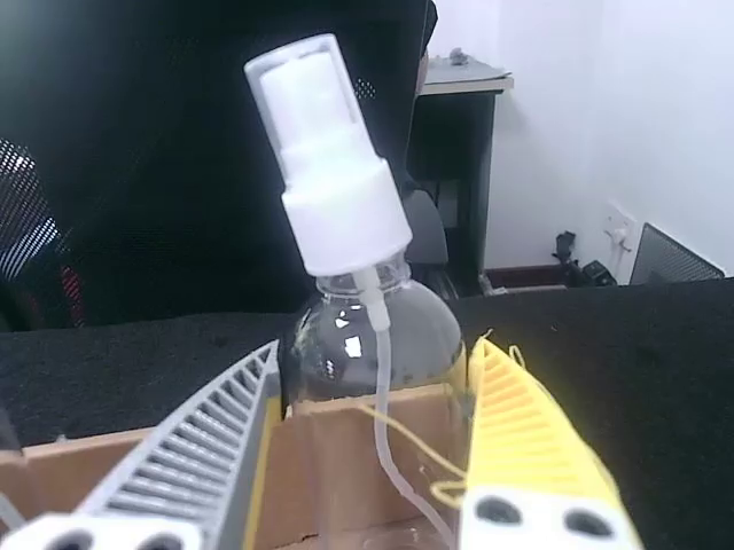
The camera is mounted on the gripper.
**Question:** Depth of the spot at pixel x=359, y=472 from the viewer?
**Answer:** Roughly 11.4 centimeters.

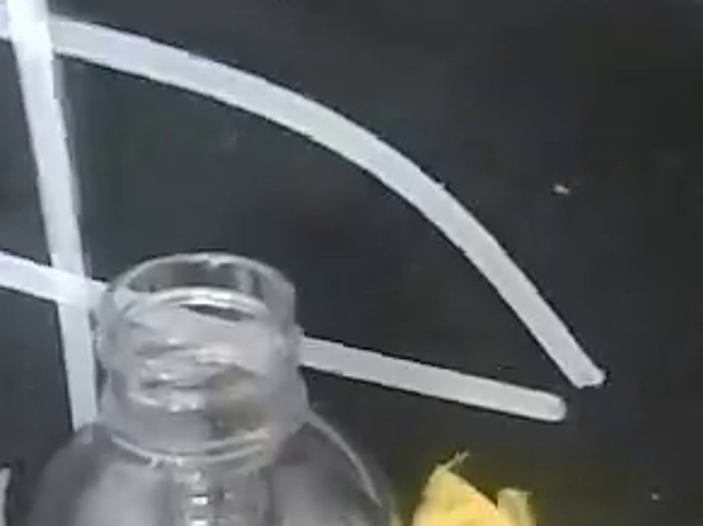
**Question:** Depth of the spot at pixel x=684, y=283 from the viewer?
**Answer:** Roughly 16.2 centimeters.

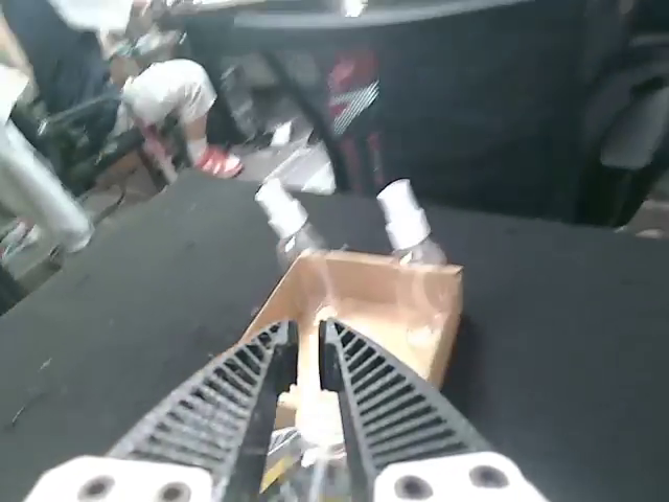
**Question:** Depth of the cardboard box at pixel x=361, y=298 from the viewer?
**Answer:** Roughly 43.2 centimeters.

